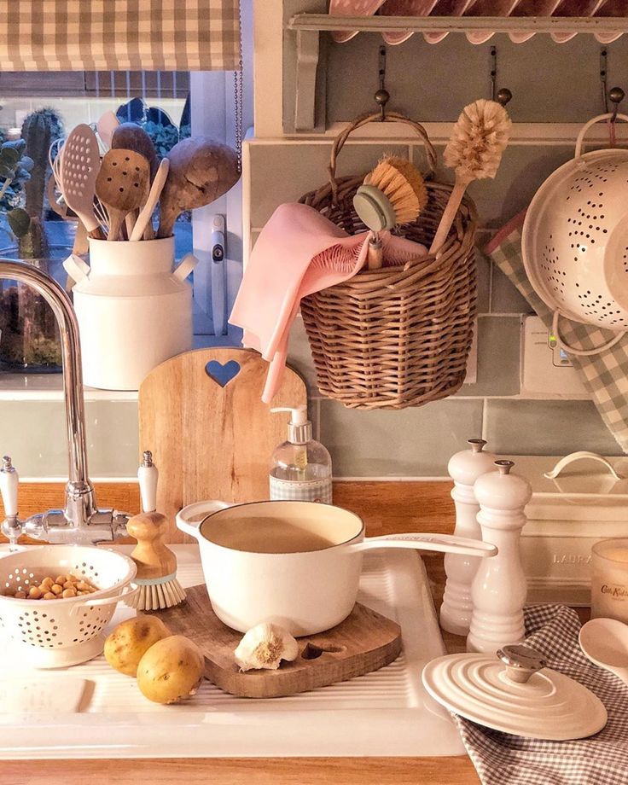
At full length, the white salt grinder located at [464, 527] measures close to 0.22 m.
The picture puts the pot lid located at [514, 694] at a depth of 1.59 m.
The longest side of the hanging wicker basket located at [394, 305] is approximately 0.32 m.
